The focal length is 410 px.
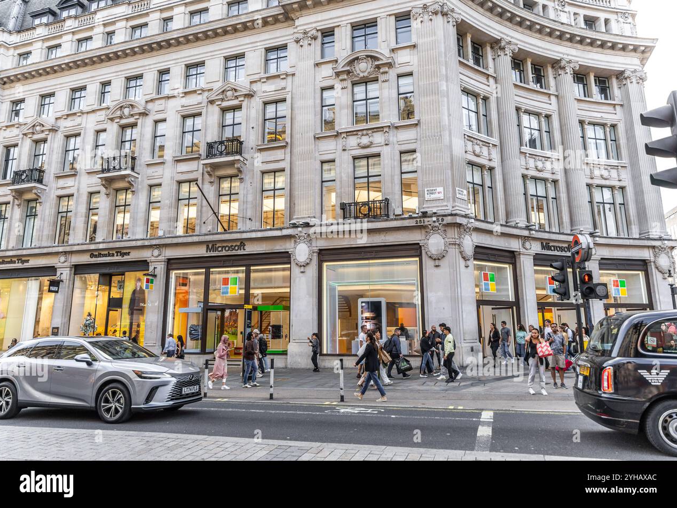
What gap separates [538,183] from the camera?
24.3 metres

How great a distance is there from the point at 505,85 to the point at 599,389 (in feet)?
70.8

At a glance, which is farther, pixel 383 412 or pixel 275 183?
pixel 275 183

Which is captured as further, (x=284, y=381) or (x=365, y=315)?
(x=365, y=315)

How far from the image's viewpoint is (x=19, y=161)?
2854cm

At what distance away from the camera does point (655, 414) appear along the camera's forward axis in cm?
584

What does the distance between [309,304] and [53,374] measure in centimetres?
1229

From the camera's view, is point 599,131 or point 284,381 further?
point 599,131

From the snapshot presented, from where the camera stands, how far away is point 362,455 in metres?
5.65

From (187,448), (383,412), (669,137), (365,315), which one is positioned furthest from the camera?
(365,315)

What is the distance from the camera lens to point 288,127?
22795 mm

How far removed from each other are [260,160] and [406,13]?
11.0 meters

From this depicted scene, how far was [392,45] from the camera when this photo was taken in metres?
21.4

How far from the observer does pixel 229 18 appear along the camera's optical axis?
24480 millimetres

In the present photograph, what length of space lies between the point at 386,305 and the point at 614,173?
18.0 metres

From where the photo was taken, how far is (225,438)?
6.86m

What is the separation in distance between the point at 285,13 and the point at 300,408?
72.9 feet

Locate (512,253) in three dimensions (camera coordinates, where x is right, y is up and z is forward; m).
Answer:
(9.26, 0.04, 21.79)

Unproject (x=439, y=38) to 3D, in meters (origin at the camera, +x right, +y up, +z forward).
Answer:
(5.06, 10.80, 20.47)

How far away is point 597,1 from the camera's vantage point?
27.8 m

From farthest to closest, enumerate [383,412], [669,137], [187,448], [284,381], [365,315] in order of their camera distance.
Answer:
[365,315] → [284,381] → [383,412] → [187,448] → [669,137]

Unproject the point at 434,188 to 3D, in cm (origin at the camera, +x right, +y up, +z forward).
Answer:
(452, 308, 1921)

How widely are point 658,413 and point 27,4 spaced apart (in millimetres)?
46889
